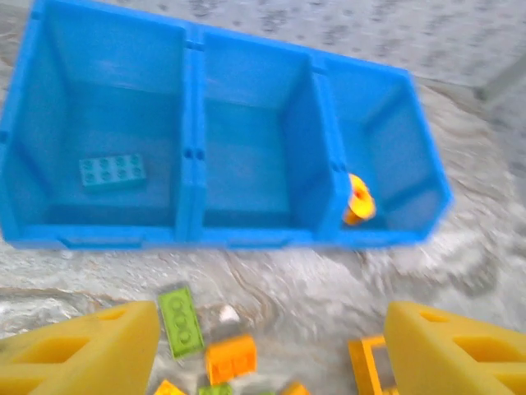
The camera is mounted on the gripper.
Is the orange brick at pixel column 231, row 358 positioned on the right or on the left of the teal brick at pixel column 112, row 172, as seen in the image?
(A) right (B) left
A

Is the orange brick at pixel column 231, row 358 too wide to be grasped by fingers that can open only to 3cm?
(A) Yes (B) No
A

Is the green brick at pixel column 182, row 319 wider than 2cm in width?
(A) Yes (B) No
A

Would moving the green brick at pixel column 182, row 319 left or right bring it to the horizontal centre of the image?
(A) left (B) right
B

